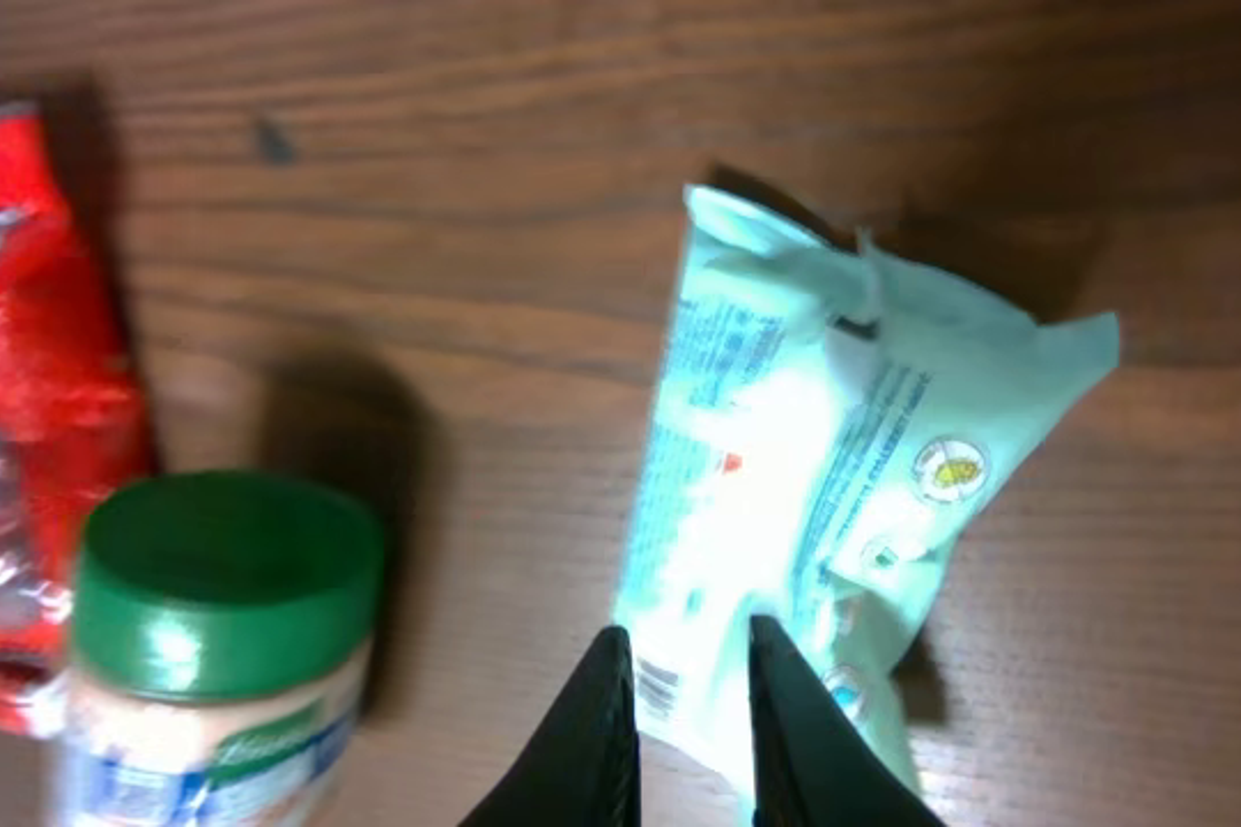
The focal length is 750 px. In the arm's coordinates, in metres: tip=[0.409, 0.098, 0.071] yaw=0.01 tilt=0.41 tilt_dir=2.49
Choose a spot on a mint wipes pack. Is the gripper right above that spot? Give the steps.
Mint wipes pack: at (869, 387)
Going straight down, the gripper lands at: (763, 543)
Gap right in the picture ≈ 0.018 m
Gap up in the picture ≈ 0.033 m
Picture right, in the arm's axes = (cos(yaw), sin(yaw)) = (cos(0.01), sin(0.01)) = (1.000, 0.010)
Picture up, in the arm's axes = (-sin(yaw), cos(yaw)) = (-0.010, 1.000)
Move = gap right · picture right + gap up · picture up = 0.018 · (1.000, 0.010) + 0.033 · (-0.010, 1.000) = (0.018, 0.033) m
New position = tip + move = (0.409, 0.098) + (0.018, 0.033) = (0.427, 0.131) m
Length of the move = √(0.018² + 0.033²) = 0.038 m
Lined up (within 0.02 m)? 0.038 ≥ 0.02, so no
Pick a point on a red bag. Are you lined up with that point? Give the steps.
Red bag: at (42, 398)
Going straight down, the gripper lands at: (763, 543)
Gap right in the picture ≈ -0.203 m
Gap up in the picture ≈ 0.017 m
Picture right, in the arm's axes = (cos(yaw), sin(yaw)) = (cos(0.01), sin(0.01)) = (1.000, 0.010)
Picture up, in the arm's axes = (-sin(yaw), cos(yaw)) = (-0.010, 1.000)
Move = gap right · picture right + gap up · picture up = -0.203 · (1.000, 0.010) + 0.017 · (-0.010, 1.000) = (-0.203, 0.015) m
New position = tip + move = (0.409, 0.098) + (-0.203, 0.015) = (0.206, 0.113) m
Length of the move = √((-0.203)² + 0.015²) = 0.204 m
Lined up (within 0.02 m)? 0.204 ≥ 0.02, so no
